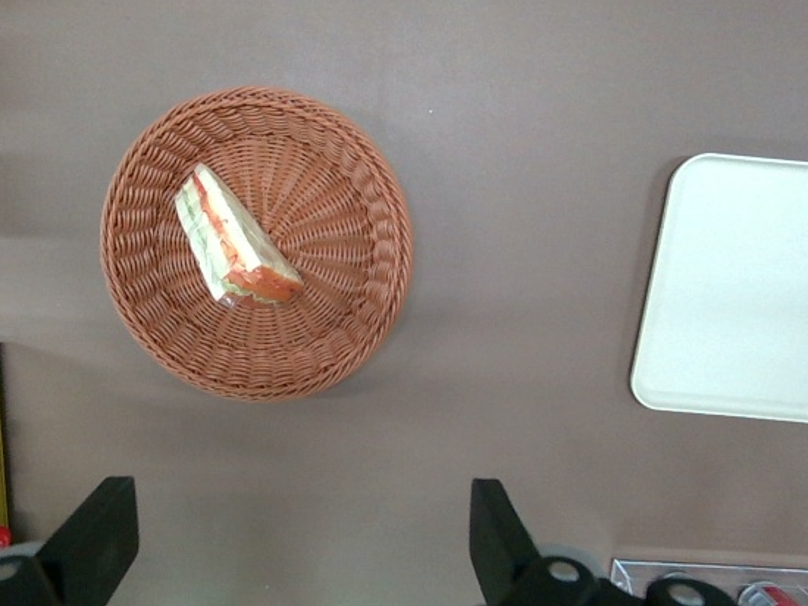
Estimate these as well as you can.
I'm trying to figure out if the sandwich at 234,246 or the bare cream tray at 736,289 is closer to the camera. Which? the sandwich
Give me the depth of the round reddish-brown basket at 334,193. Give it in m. about 0.558 metres
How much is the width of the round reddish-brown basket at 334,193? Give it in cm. about 29.2 centimetres
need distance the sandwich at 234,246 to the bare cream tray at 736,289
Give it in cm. about 50.7 centimetres
